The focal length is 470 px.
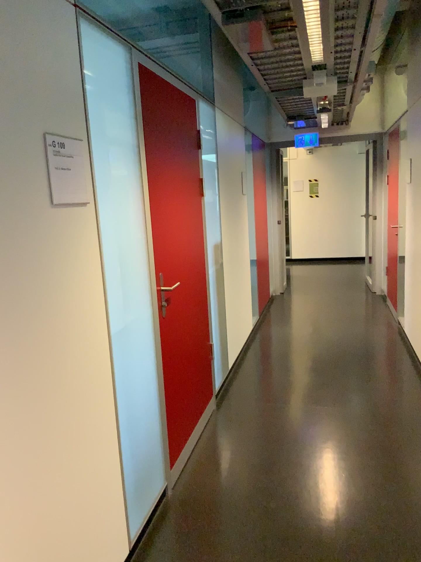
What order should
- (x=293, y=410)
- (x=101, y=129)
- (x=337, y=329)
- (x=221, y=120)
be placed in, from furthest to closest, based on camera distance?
(x=337, y=329), (x=221, y=120), (x=293, y=410), (x=101, y=129)

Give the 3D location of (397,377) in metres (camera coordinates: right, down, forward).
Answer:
(1.42, 0.78, 3.56)

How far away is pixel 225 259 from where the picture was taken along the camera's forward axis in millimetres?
3854

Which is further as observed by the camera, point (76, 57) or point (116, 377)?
point (116, 377)

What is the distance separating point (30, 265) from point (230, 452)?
1900 mm

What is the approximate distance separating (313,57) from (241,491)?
7.80 feet

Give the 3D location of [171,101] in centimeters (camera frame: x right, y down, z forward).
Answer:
(-21, -95, 257)

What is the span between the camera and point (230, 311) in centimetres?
400

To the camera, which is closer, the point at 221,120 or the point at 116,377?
the point at 116,377

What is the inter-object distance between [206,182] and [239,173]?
1.17m

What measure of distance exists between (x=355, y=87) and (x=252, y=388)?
2457mm

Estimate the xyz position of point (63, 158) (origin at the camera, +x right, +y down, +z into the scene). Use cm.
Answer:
(-46, -37, 149)

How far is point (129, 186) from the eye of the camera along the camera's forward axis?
1.94 m

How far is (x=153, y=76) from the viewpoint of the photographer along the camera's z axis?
2.30 meters

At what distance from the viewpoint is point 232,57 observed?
374 centimetres

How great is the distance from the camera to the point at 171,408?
2.46 m

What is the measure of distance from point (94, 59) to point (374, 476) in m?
2.37

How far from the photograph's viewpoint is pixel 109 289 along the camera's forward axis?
5.95 ft

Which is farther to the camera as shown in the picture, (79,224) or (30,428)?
(79,224)

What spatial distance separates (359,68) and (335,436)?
242 centimetres

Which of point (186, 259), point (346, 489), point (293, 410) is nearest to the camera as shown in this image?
point (346, 489)

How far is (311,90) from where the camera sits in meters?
3.48

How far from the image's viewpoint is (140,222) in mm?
2012
